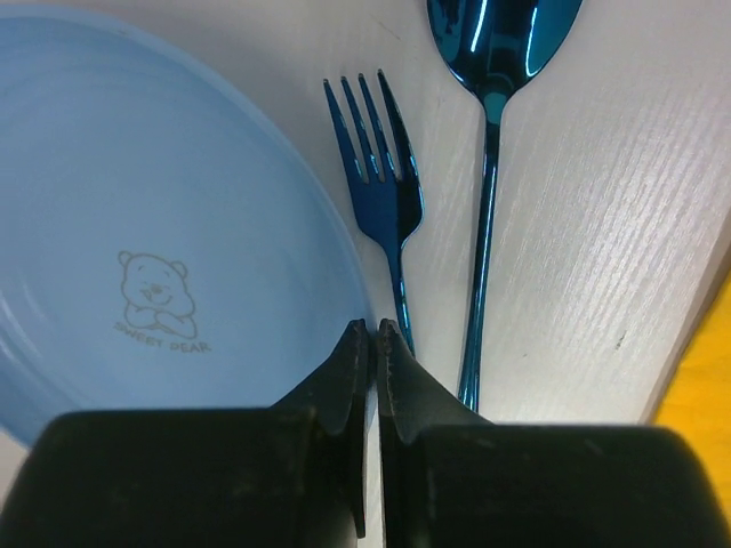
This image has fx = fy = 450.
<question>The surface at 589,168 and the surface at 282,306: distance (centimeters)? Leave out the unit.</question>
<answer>11.7</answer>
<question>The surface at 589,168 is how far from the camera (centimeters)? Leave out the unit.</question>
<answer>13.7</answer>
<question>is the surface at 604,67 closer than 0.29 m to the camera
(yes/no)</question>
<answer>yes</answer>
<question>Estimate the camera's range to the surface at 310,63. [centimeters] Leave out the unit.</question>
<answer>14.0</answer>
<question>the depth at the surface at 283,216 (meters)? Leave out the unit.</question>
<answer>0.158</answer>
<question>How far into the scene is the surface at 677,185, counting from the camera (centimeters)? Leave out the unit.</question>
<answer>13.4</answer>
